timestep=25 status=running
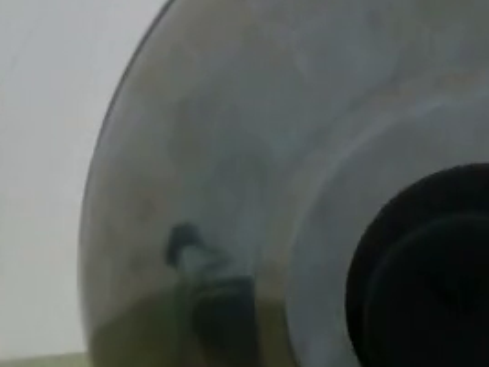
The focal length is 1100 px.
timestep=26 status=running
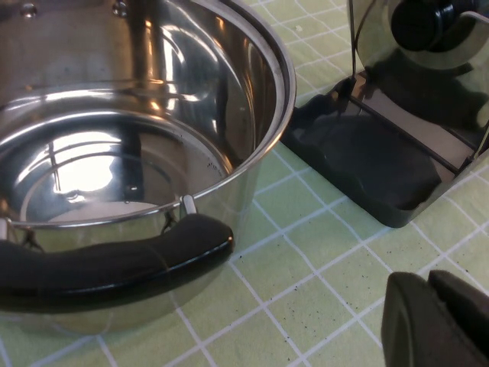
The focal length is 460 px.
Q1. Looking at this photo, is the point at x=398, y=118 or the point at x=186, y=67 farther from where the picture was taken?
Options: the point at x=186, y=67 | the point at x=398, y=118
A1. the point at x=398, y=118

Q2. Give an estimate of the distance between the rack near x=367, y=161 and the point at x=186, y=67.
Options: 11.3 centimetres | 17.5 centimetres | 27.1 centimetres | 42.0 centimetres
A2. 17.5 centimetres

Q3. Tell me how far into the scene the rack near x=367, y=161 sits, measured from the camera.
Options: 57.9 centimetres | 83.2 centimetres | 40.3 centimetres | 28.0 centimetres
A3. 40.3 centimetres

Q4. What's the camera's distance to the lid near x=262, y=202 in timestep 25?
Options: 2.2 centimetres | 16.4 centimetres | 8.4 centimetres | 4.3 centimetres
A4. 16.4 centimetres

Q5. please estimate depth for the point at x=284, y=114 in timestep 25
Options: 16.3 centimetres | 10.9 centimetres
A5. 16.3 centimetres

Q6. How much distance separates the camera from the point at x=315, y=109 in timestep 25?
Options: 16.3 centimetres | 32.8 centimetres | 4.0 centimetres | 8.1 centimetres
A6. 16.3 centimetres

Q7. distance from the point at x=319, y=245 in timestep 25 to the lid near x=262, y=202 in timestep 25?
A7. 1.0 centimetres

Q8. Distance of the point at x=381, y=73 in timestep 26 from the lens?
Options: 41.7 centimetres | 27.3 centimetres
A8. 41.7 centimetres

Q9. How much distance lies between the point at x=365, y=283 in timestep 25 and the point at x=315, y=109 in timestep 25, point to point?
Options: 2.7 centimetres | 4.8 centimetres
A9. 2.7 centimetres

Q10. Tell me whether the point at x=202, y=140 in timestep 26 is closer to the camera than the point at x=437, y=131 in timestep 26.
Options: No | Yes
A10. Yes

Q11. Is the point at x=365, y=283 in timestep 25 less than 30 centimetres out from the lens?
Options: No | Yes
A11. Yes

